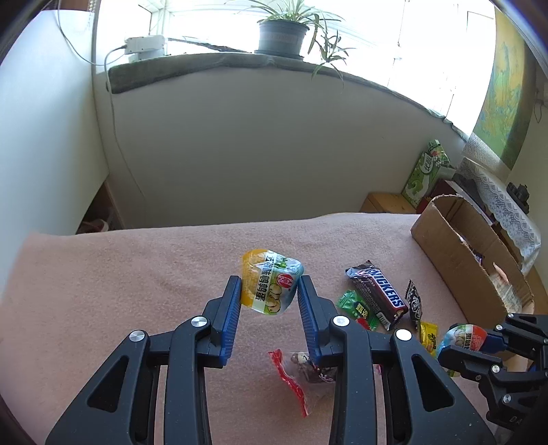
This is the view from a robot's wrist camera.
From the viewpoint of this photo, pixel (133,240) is 19.3 centimeters away.
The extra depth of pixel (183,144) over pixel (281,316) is 34.3 centimeters.
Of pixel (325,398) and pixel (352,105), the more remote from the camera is pixel (352,105).
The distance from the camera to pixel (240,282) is 11.4 centimeters.
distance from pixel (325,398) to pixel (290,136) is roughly 60.1 centimeters
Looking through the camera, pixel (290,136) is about 57.0 centimeters away.
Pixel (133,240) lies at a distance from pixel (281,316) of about 17.0 centimeters.
